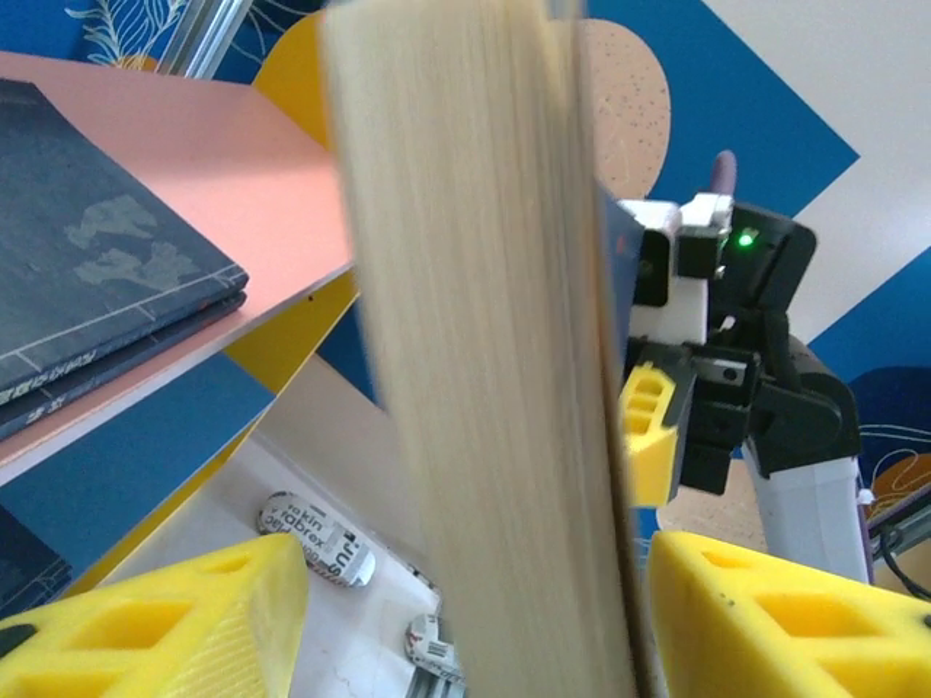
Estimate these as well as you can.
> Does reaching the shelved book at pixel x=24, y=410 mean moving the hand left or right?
Left.
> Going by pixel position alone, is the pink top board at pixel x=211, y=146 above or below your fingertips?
Above.
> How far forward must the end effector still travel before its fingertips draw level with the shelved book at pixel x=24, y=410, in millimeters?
~70 mm.
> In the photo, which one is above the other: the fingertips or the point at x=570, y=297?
The point at x=570, y=297.
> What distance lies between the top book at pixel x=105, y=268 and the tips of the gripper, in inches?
~7.4 in.
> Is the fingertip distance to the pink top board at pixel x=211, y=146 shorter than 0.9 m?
Yes.
